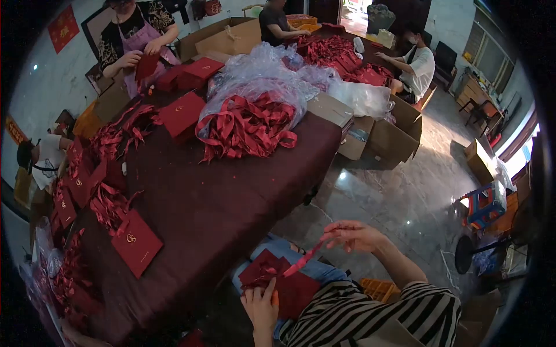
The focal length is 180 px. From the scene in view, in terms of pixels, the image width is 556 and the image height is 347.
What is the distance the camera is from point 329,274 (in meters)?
0.483

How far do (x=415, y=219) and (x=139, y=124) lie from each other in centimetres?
186.3

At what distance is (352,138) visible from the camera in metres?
0.807

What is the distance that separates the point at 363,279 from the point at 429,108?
2329 millimetres

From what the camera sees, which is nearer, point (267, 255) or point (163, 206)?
point (163, 206)

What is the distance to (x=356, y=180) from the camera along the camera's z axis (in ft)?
4.173

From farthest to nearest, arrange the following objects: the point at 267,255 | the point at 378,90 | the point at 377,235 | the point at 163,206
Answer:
the point at 378,90 → the point at 267,255 → the point at 163,206 → the point at 377,235

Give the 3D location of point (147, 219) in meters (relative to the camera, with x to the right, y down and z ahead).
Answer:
(-0.342, 0.116, 0.386)

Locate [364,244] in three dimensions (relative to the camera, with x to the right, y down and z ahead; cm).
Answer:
(22.0, 16.2, 35.9)

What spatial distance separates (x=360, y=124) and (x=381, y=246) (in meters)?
0.731

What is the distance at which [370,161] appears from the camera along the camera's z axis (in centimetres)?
130.8

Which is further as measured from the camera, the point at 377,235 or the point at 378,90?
the point at 378,90

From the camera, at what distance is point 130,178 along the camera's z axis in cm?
45.3

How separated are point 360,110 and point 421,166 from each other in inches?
44.46

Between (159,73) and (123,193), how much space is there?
72.6cm

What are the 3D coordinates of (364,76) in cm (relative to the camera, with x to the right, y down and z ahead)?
(58.3, -63.6, 88.6)

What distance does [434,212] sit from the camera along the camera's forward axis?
3.581ft

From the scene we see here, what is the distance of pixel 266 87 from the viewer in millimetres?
461

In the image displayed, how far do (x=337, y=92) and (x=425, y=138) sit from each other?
1539mm

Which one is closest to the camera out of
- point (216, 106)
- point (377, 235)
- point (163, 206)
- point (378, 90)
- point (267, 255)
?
point (377, 235)

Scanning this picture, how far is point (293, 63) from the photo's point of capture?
1001mm

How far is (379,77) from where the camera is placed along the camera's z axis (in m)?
0.947
